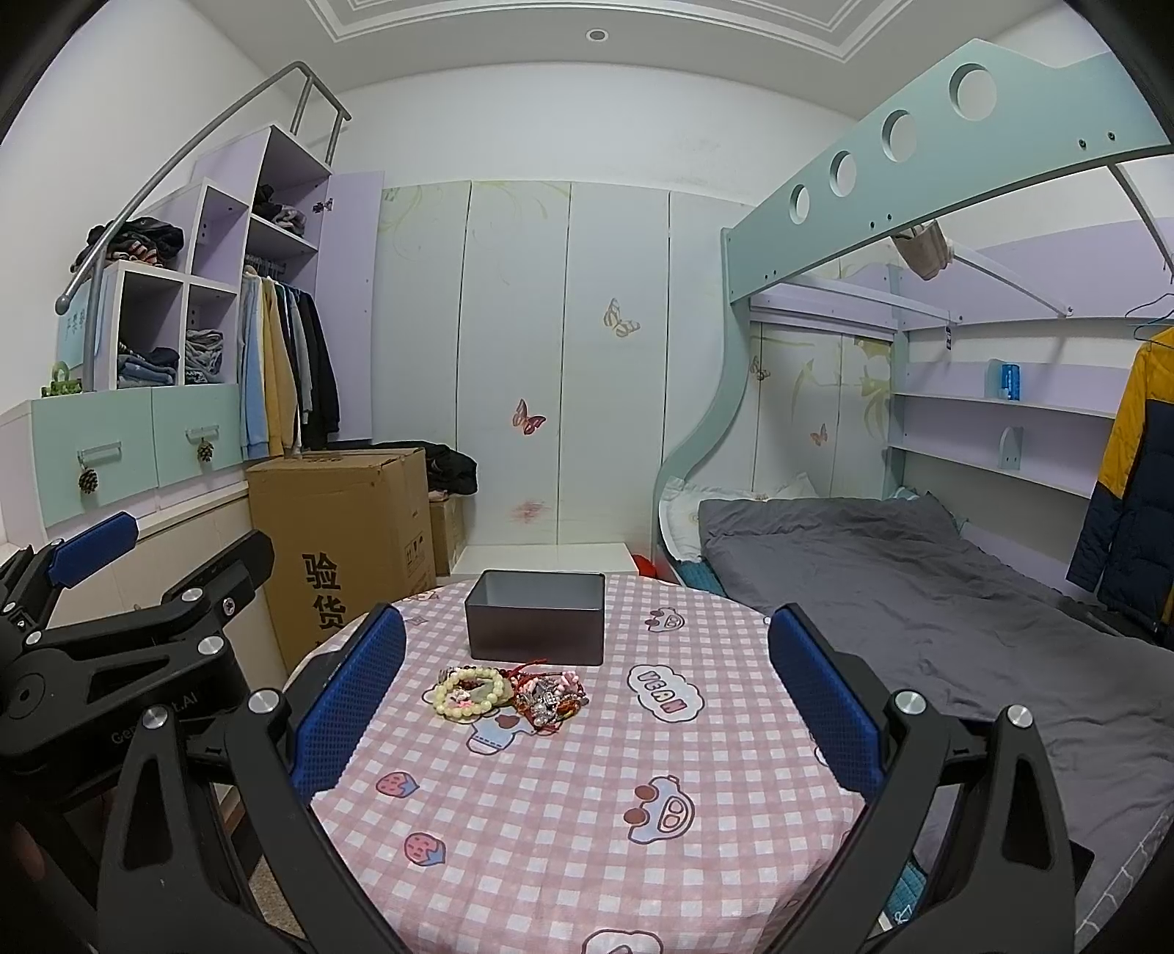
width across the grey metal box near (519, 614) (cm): 13.9
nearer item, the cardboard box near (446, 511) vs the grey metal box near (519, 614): grey metal box
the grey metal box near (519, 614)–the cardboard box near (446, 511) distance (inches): 41.9
